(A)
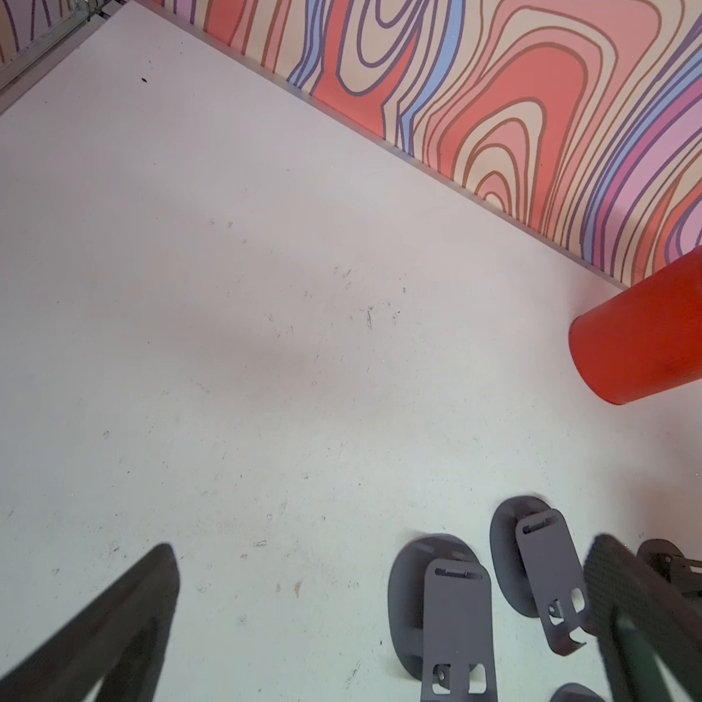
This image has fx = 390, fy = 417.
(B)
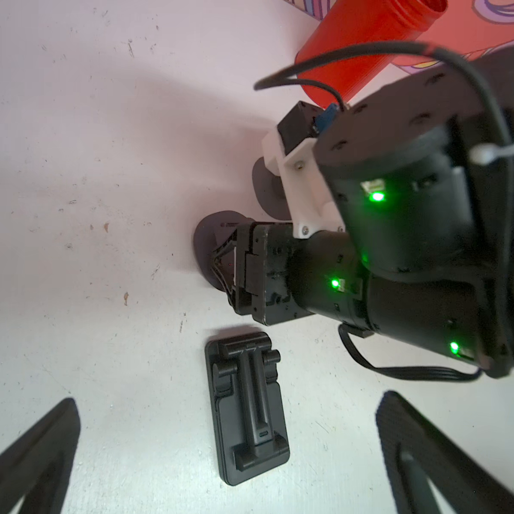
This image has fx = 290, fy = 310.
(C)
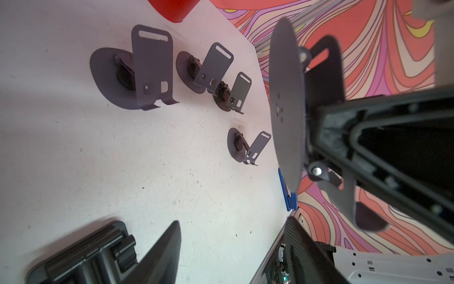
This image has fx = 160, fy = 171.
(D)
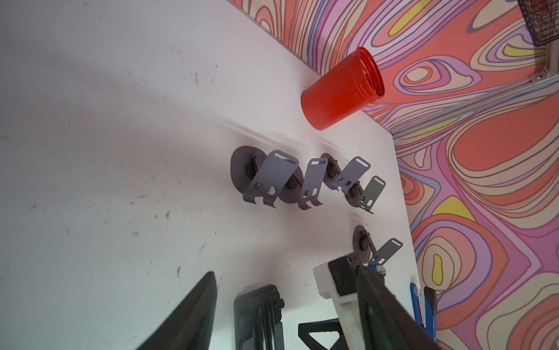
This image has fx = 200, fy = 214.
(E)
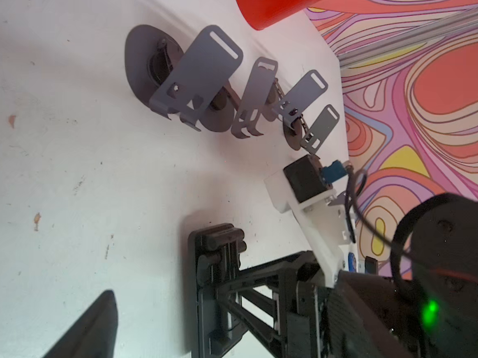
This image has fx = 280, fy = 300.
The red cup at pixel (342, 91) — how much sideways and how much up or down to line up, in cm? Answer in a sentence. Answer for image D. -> Move 12.7 centimeters to the right and 4.5 centimeters up to align with the red cup at pixel (342, 91).
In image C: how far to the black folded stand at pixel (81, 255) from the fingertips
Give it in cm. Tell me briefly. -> About 13.9 centimeters straight-line.
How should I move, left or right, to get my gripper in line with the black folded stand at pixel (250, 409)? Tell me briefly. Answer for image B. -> right
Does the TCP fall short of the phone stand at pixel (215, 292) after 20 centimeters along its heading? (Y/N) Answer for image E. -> N
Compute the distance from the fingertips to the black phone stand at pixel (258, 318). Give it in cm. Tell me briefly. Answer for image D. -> Approximately 21.2 centimeters.
